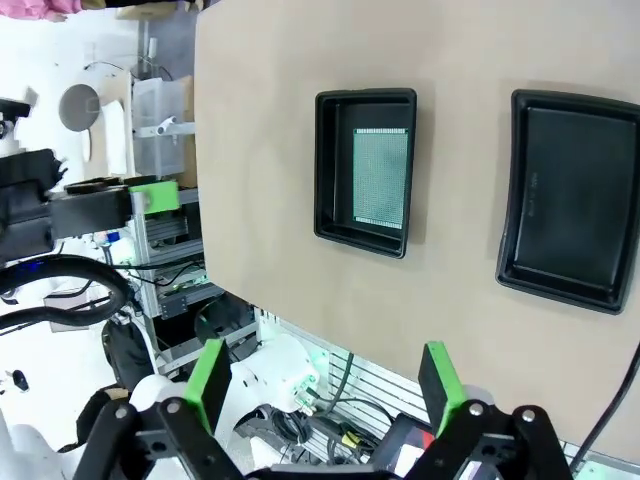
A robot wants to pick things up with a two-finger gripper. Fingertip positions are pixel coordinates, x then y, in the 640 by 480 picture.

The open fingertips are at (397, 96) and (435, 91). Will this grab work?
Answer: No

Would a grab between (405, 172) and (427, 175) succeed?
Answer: Yes

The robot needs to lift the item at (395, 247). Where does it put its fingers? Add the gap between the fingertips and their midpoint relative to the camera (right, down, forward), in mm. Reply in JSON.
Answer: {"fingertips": [[399, 180], [432, 189]], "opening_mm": 43, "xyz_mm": [109, -73, 392]}

